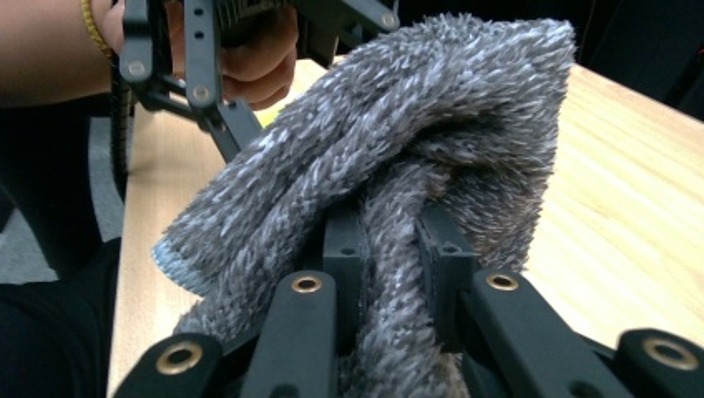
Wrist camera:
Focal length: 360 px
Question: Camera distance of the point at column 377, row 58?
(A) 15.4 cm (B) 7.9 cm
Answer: B

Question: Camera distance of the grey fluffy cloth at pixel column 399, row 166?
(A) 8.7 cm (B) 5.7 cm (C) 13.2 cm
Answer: A

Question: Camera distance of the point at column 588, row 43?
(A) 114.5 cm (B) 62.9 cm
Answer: A

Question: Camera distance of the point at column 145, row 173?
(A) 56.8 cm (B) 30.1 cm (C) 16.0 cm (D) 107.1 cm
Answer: B

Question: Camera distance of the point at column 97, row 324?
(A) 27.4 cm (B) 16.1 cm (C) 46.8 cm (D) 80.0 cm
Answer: A

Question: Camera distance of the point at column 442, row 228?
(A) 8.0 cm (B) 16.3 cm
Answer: A

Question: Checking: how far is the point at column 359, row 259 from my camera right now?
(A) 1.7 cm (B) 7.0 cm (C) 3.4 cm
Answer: B

